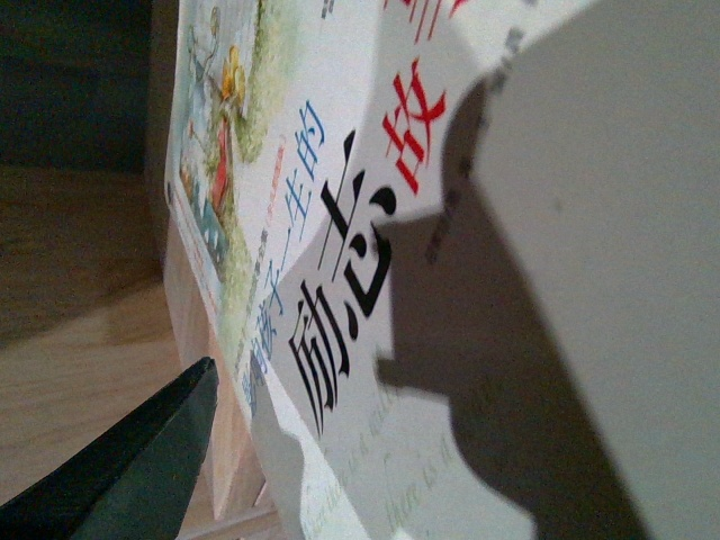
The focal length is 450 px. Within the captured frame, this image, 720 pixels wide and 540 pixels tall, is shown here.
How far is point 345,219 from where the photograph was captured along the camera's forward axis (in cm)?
8.0

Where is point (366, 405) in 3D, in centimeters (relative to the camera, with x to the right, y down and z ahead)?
(0.1, 2.3, 7.7)

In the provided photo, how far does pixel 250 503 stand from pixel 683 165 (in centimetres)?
21.5

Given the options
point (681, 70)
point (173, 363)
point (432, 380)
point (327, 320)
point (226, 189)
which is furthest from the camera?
point (173, 363)

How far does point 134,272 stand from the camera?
1.027 feet

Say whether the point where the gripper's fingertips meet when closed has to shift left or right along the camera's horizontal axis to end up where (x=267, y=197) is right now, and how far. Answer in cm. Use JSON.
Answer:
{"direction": "left", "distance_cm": 3.1}

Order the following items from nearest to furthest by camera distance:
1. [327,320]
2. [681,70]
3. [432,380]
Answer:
[681,70] < [432,380] < [327,320]

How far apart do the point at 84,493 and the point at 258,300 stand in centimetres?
6.1

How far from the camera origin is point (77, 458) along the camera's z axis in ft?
0.22

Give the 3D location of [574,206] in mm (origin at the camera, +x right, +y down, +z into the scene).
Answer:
(21, -7, 45)

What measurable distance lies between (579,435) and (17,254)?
0.35 m

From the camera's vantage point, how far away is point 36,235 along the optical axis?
30.7cm

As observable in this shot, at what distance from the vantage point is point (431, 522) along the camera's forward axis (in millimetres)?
65

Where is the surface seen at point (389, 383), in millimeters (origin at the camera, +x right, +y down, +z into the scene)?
(5, 17, 72)

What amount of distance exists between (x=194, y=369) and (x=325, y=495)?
0.04m

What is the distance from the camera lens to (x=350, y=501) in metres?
0.08

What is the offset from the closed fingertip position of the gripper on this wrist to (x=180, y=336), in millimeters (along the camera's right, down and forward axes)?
(-115, 14, 165)

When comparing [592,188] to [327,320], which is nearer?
[592,188]

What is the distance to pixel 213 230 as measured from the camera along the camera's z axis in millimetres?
150

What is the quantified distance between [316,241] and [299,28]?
0.144ft

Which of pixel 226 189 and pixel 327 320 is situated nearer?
pixel 327 320

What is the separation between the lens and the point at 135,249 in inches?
13.09

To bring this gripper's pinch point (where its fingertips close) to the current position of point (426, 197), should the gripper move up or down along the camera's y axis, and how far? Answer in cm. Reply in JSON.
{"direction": "up", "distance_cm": 3.3}

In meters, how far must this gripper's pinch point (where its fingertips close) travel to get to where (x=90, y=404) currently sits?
0.20

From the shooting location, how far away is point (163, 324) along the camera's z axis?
0.29 meters

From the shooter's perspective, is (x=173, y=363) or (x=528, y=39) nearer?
(x=528, y=39)

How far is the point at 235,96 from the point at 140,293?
21.9cm
